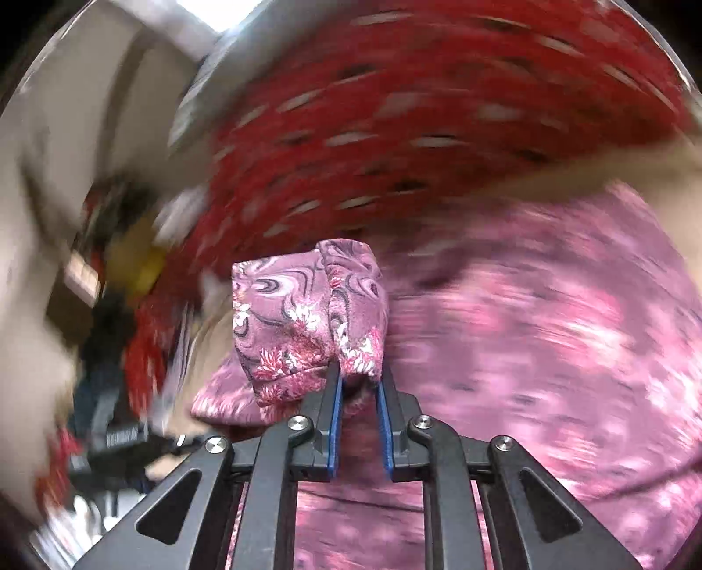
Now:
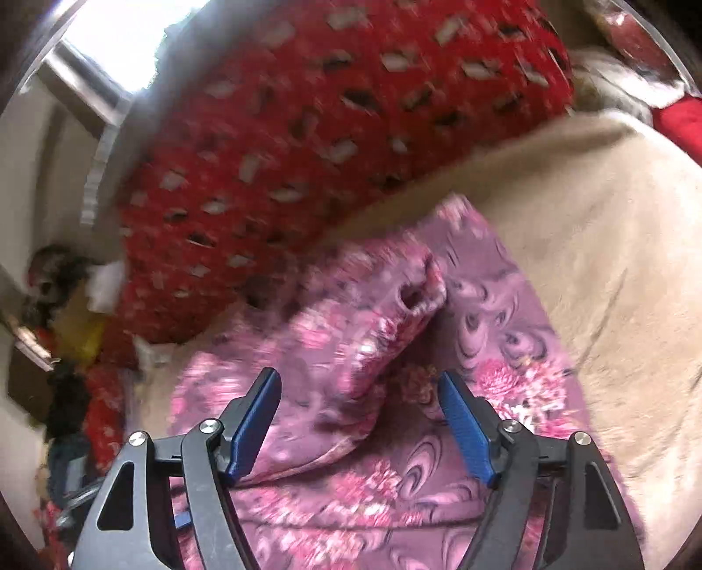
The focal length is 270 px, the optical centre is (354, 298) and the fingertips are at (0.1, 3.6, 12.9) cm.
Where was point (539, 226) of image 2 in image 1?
[688, 232]
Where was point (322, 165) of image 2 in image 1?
[476, 120]
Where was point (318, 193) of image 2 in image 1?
[463, 148]
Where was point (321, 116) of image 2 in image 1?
[492, 69]
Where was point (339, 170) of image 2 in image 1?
[489, 130]
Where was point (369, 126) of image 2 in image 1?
[530, 93]
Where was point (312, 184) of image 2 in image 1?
[460, 137]
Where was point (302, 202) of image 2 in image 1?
[444, 153]
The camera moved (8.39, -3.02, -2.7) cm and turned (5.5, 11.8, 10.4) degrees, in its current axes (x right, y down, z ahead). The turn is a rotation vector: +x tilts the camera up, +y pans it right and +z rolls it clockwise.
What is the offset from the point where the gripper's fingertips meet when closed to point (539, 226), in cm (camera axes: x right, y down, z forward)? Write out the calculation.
In image 1: (688, 232)
Lens distortion: too large to triangulate
Estimated depth ≈ 13.7 cm
Right of the camera ≈ 11.7 cm
Down from the camera ≈ -4.5 cm
From the fingertips = (right, down, depth) − fingertips = (11.7, -4.5, 13.7) − (0.1, 3.6, 12.9) = (11.6, -8.1, 0.8) cm
Between the fingers? no
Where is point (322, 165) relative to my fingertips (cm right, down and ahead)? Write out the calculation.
In image 1: (476, 120)
Lens distortion: too large to triangulate
Estimated depth ≈ 28.6 cm
Right of the camera ≈ -3.7 cm
Down from the camera ≈ -15.5 cm
From the fingertips = (right, down, depth) − fingertips = (-3.7, -15.5, 28.6) − (0.1, 3.6, 12.9) = (-3.8, -19.1, 15.7) cm
Between the fingers? no
